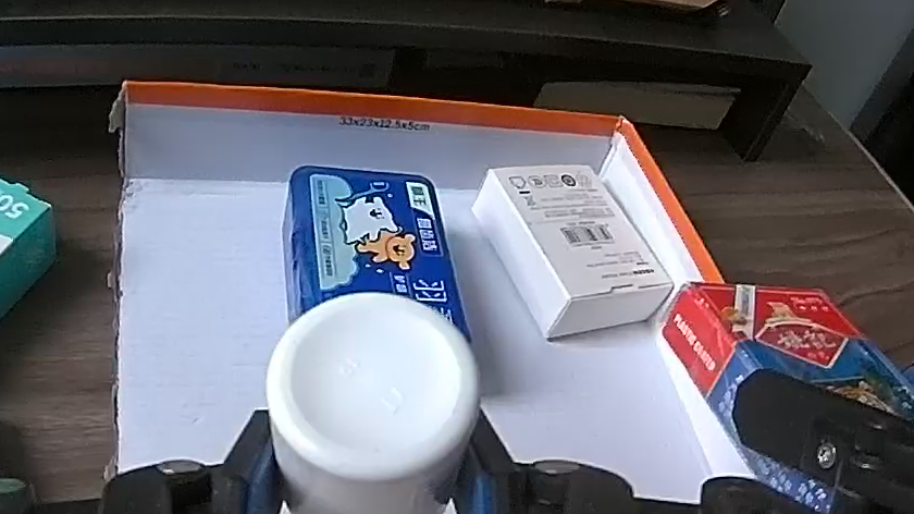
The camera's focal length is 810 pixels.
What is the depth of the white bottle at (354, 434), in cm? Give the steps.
Real size ≈ 2.9 cm
Edges: (273, 445), (477, 419)
Size in the image = √((477 − 273)² + (445 − 419)²) = 206 px
Depth = focal length × real size ÷ size in the image = 810 × 2.9 ÷ 206 = 11.4 cm
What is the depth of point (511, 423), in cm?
29.3
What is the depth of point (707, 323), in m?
0.195
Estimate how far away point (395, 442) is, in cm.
11.0
